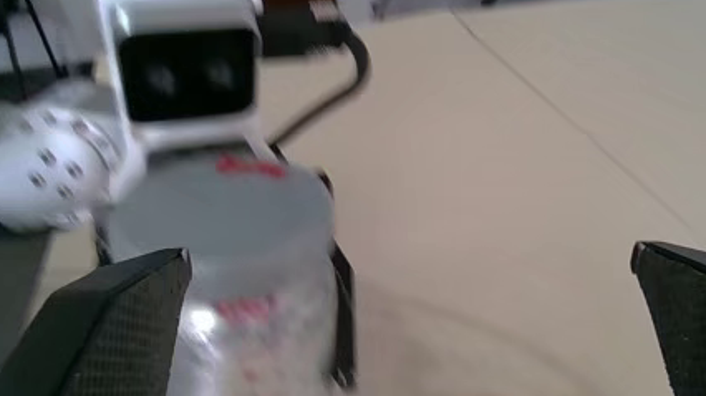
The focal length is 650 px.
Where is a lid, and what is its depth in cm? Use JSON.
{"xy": [251, 217], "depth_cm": 14.5}
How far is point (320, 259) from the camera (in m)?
0.147
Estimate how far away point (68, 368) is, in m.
0.063
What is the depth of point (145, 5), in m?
0.182
